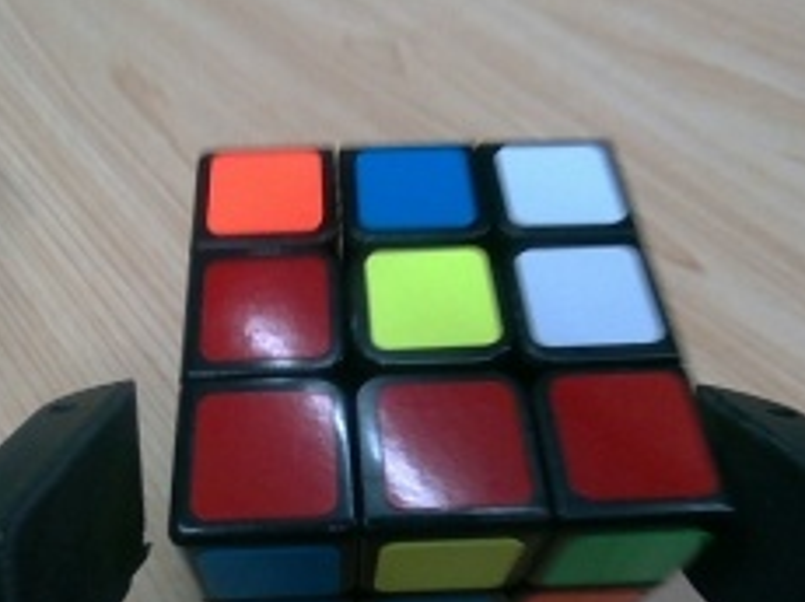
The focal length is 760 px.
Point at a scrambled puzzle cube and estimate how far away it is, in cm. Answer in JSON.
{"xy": [449, 491], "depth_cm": 6.4}
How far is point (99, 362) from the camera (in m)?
0.152
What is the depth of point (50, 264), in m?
0.166
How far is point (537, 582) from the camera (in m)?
0.083
